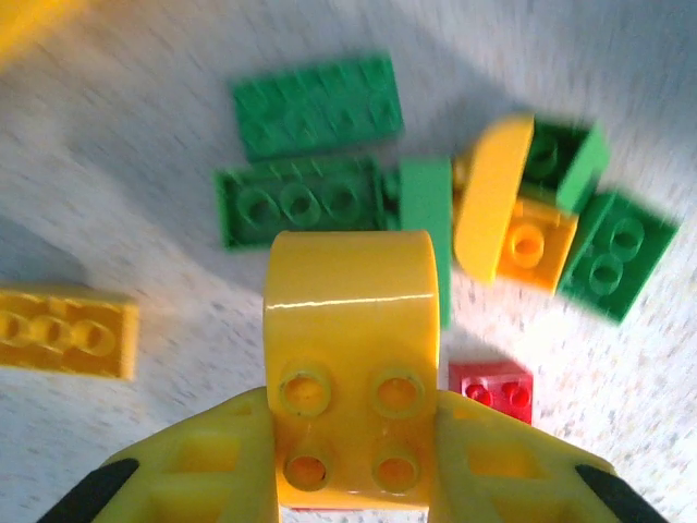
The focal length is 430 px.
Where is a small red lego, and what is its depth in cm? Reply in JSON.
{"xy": [497, 384], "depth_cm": 17.7}
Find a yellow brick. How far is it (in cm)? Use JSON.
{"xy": [352, 296], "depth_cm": 7.6}
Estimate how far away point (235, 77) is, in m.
0.180
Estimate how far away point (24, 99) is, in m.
0.178
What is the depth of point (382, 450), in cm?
7.8
